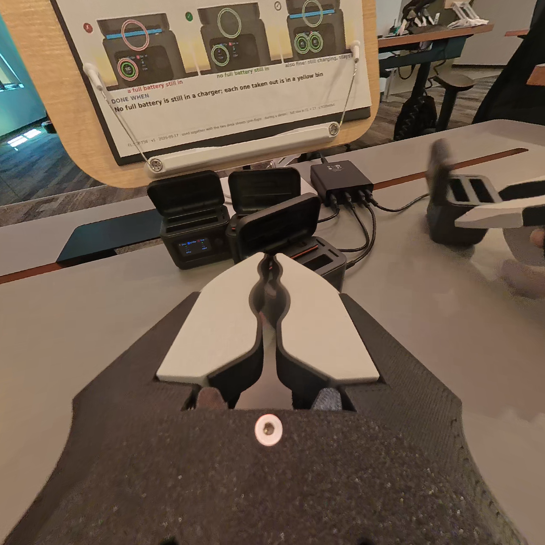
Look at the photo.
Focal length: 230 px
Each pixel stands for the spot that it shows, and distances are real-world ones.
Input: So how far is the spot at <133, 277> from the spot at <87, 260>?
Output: Around 11 centimeters.
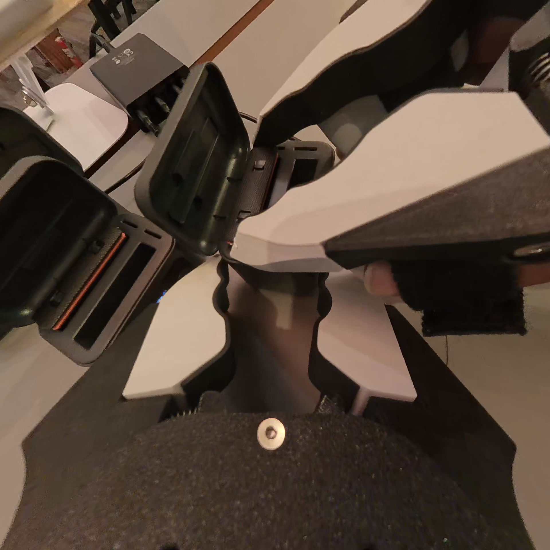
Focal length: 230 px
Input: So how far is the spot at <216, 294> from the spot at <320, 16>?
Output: Around 33 centimeters.
